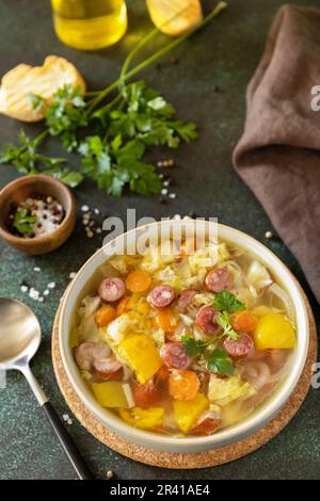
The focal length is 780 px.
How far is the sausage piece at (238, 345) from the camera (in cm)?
53.1
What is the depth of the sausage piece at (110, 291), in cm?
56.7
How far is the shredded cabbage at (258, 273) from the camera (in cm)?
57.3
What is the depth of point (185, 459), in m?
0.53
